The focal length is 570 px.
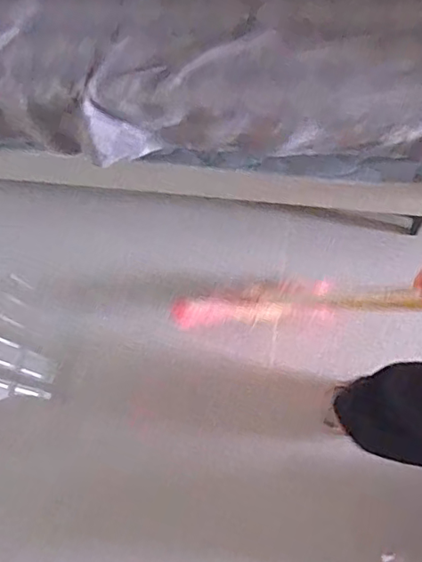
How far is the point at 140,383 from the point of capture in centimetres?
122.9

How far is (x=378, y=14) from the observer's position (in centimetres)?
85.6

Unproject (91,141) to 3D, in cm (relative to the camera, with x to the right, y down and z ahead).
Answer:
(-19.3, -23.4, 95.3)

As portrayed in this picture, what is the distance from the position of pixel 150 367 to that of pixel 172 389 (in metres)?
0.07

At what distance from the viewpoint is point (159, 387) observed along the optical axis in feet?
4.03

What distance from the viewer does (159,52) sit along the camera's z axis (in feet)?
2.90

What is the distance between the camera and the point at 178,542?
1.15 m

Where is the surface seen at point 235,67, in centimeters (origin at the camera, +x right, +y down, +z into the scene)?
(4.1, -32.5, 84.5)

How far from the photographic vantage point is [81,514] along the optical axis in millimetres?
1161

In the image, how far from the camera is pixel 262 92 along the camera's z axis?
0.83 metres

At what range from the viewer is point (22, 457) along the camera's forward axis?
3.933 ft

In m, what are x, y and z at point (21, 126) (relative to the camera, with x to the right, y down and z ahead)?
(-0.321, -0.270, 1.002)

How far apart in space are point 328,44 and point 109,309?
0.71 m

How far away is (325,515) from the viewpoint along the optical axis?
44.72 inches

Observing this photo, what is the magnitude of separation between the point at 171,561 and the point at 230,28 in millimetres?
986

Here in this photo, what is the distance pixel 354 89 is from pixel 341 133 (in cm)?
7.1
